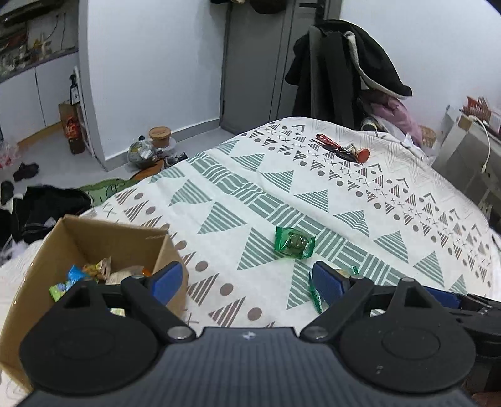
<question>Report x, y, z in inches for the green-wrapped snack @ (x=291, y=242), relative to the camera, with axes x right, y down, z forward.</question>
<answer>(2.3, 1.8, 12.2)</answer>
